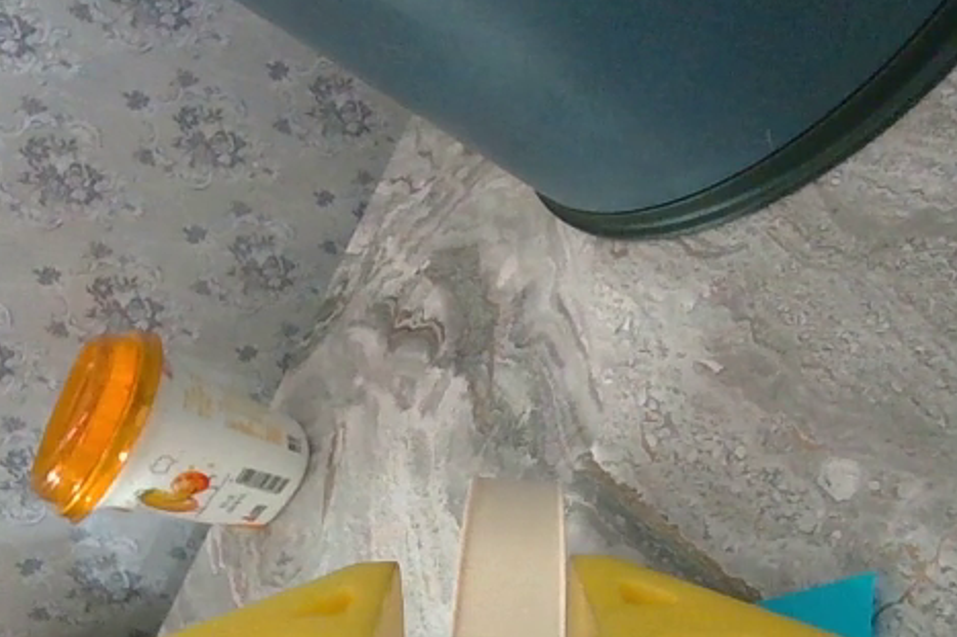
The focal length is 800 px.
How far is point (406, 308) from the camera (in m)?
0.403
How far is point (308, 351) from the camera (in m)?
0.478
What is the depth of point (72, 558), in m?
0.495
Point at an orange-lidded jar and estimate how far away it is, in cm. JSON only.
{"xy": [156, 453], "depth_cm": 36.5}
